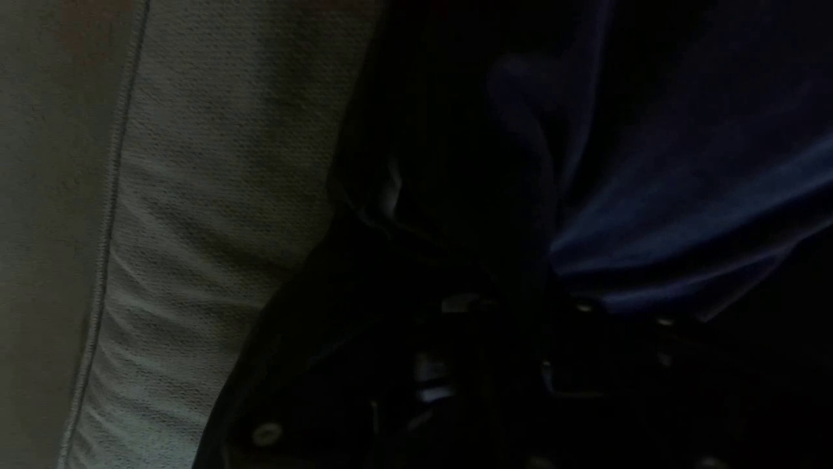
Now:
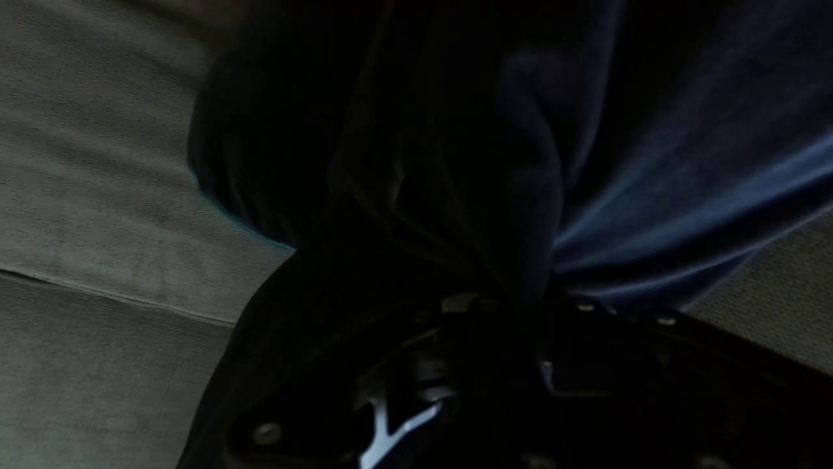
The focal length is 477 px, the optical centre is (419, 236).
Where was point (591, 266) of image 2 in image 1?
moved
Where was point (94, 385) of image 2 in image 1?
out of view
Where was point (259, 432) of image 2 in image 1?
on the gripper
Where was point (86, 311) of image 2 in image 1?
out of view
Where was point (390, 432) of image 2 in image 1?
moved
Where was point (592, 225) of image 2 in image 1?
moved
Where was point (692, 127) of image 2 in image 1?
moved
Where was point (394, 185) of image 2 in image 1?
moved
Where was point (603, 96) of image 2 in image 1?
moved
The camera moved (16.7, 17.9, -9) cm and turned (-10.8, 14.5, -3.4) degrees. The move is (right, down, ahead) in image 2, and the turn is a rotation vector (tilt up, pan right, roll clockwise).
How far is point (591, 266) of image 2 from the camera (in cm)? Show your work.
In image 1: it moved, so can't triangulate
Estimated depth ≈ 17.1 cm
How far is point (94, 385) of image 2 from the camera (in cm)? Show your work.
In image 1: out of view, so can't triangulate
Estimated depth ≈ 57.2 cm
